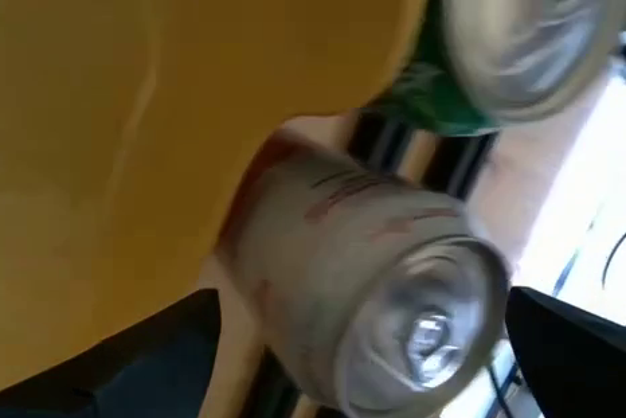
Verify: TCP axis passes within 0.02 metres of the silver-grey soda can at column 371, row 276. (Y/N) Y
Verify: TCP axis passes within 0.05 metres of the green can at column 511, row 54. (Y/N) N
